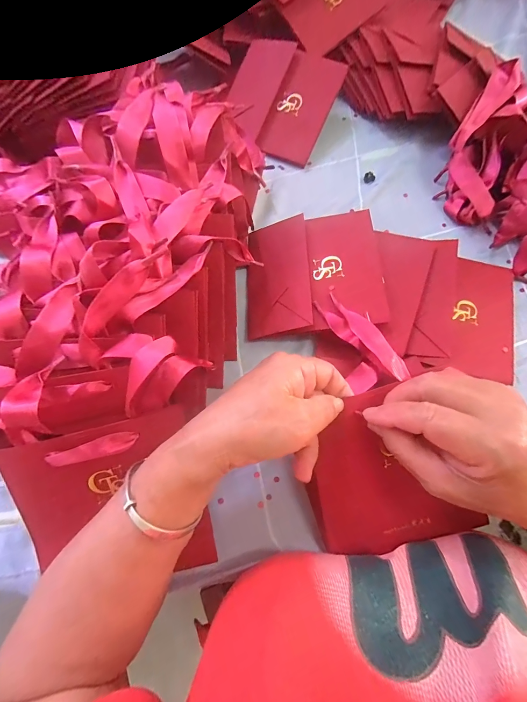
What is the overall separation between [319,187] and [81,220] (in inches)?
11.18

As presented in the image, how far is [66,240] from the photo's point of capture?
250 millimetres

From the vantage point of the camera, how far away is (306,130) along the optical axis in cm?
39.8

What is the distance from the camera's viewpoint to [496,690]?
0.467 feet

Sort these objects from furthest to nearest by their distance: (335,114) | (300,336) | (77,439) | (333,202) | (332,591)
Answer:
(335,114)
(333,202)
(300,336)
(77,439)
(332,591)

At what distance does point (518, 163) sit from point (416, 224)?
0.405 ft

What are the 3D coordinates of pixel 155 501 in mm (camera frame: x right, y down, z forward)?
(-65, 91, 181)

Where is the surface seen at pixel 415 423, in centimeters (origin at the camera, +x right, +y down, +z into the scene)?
(9.4, 4.5, 18.5)

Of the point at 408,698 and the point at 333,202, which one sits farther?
the point at 333,202

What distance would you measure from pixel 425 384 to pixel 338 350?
110 millimetres

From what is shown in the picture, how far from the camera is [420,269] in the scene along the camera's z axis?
30.7cm

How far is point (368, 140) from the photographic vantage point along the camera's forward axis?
41.4 centimetres

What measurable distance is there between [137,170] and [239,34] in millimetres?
350

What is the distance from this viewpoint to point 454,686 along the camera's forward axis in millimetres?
147

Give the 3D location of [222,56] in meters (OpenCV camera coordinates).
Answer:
(-0.058, -0.423, 0.429)

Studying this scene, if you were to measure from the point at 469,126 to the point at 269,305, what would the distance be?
0.330 meters

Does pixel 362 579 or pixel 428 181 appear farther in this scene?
pixel 428 181

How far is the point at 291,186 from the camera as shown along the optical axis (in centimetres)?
38.9

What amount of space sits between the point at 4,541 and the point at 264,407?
0.891ft

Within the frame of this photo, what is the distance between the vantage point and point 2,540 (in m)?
0.259

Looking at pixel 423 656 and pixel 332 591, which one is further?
pixel 332 591

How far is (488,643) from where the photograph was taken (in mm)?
160

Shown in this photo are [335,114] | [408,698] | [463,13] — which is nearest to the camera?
[408,698]
